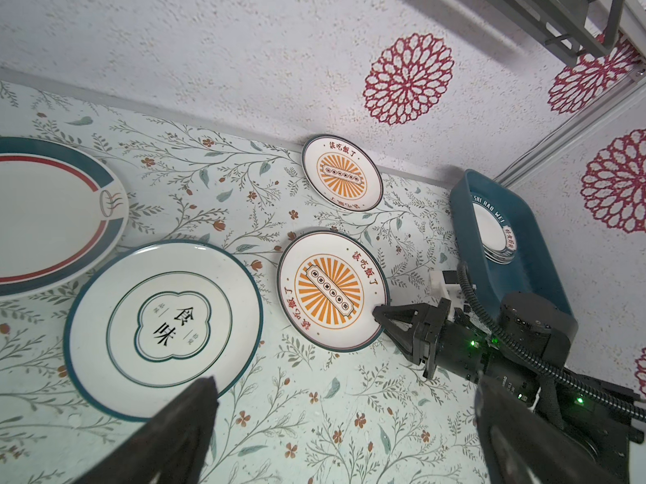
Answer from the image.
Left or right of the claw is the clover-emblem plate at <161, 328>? Left
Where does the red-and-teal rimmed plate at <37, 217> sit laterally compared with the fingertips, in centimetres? 32.5 cm to the left
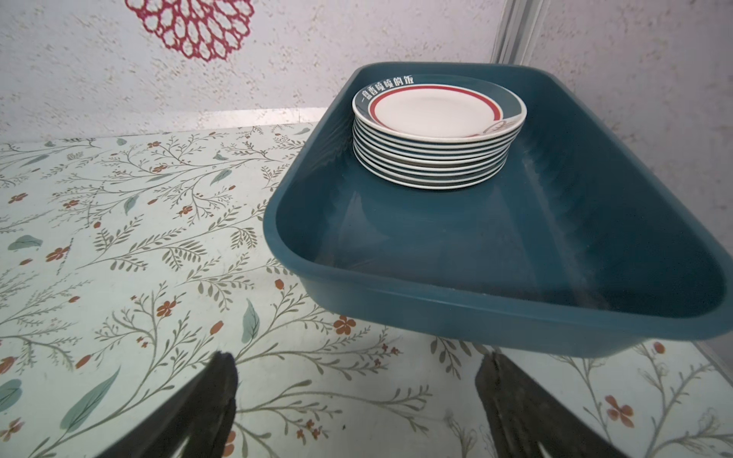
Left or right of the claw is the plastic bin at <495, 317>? Right
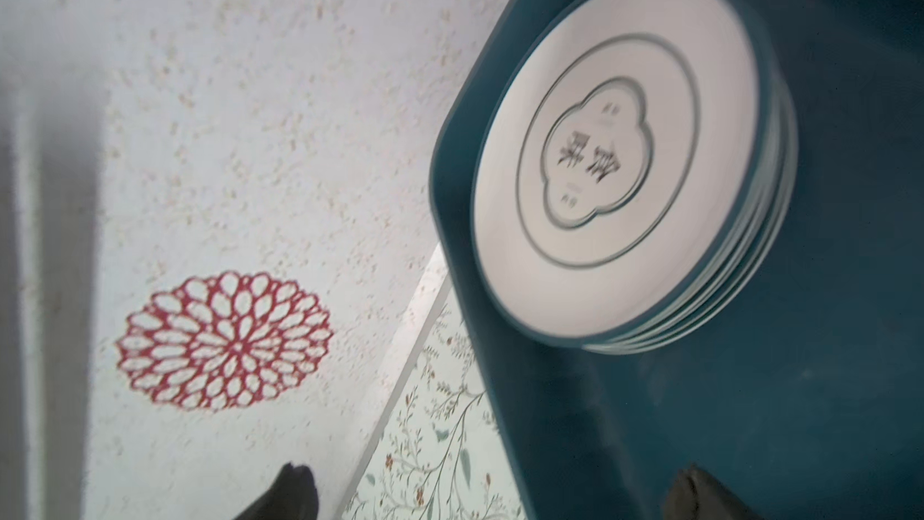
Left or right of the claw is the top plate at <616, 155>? Right
